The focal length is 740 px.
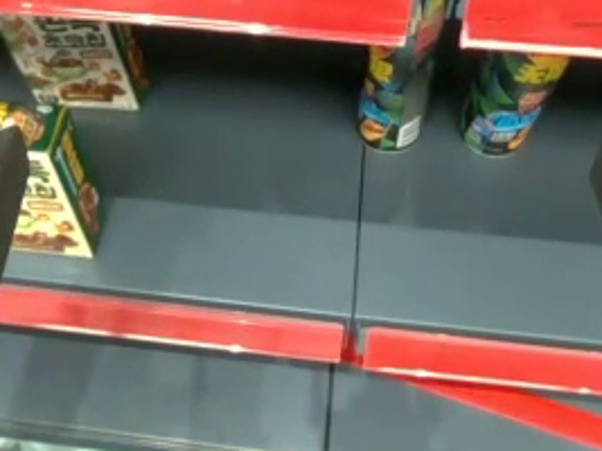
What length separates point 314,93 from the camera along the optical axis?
0.755 metres

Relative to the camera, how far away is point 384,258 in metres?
0.675

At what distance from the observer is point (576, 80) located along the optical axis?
2.529 feet

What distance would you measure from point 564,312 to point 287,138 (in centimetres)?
30.1

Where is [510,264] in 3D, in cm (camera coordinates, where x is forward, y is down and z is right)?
(67.8, 3.4, 18.8)

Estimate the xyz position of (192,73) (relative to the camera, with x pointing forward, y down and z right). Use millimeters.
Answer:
(762, -162, -115)

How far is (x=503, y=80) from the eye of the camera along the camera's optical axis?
0.648m

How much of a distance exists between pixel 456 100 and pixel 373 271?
0.698ft

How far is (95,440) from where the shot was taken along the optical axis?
1.047m

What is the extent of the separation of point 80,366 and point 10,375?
0.105 metres

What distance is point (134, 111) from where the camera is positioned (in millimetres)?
741

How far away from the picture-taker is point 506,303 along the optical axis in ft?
2.170

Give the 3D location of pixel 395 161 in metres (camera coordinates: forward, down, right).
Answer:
(0.722, -0.065, 0.091)

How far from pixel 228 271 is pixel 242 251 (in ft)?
0.077

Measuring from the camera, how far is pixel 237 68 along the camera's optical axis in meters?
0.766

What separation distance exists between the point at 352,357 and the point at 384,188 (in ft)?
0.529

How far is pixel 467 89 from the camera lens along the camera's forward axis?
75.7 centimetres

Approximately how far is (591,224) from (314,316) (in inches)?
10.87
